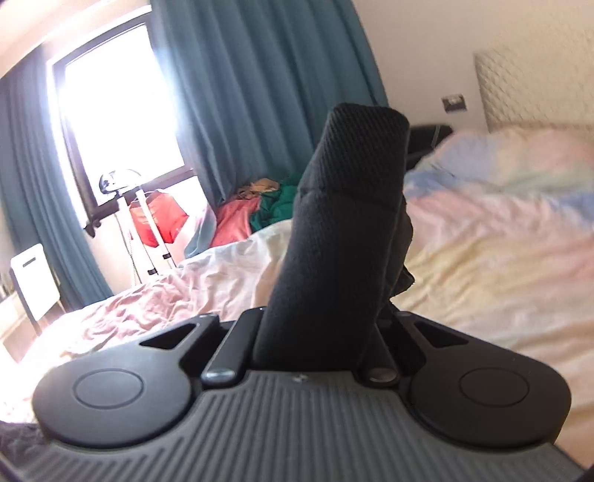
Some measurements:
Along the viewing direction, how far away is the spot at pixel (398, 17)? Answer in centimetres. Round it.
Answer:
It's roughly 130 centimetres from the lens.
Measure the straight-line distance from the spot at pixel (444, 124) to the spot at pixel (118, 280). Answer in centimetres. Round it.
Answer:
They're about 247 centimetres apart.
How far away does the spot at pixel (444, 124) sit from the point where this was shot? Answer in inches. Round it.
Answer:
It's 57 inches away.
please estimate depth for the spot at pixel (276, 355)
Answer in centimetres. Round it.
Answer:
It's about 6 centimetres away.
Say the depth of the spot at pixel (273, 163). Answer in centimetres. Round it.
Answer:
I'd estimate 182 centimetres.
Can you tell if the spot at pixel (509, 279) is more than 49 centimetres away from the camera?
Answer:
No
